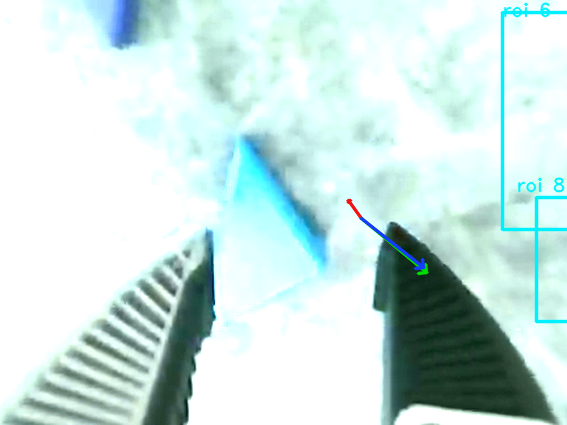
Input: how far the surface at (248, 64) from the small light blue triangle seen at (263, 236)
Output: 3.6 cm.
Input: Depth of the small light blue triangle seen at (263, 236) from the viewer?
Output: 12.6 cm.
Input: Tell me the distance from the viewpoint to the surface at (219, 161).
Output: 12.6 cm.
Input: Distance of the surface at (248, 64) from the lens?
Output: 11.7 cm.
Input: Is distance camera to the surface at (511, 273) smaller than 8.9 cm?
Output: No.
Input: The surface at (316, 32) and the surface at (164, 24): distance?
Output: 3.0 cm.
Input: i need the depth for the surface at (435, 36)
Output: 11.4 cm.
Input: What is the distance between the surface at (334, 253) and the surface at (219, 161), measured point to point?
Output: 3.3 cm.
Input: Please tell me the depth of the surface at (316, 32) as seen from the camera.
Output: 11.4 cm.
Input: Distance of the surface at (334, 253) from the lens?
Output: 13.4 cm.
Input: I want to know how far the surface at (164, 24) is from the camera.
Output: 11.4 cm.
